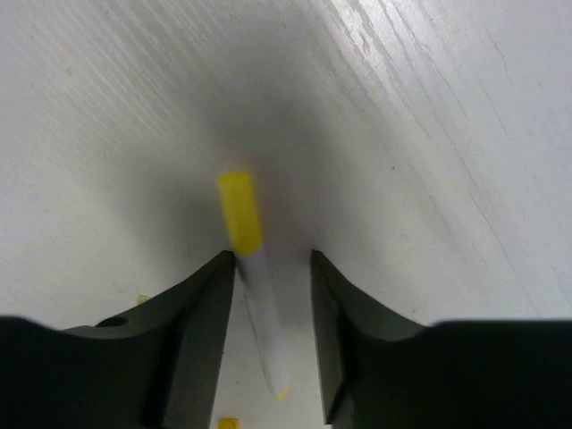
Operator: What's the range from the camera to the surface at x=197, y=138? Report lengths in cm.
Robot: 12.5
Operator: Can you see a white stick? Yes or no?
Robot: yes
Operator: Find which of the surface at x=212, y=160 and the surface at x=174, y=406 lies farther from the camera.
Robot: surface at x=212, y=160
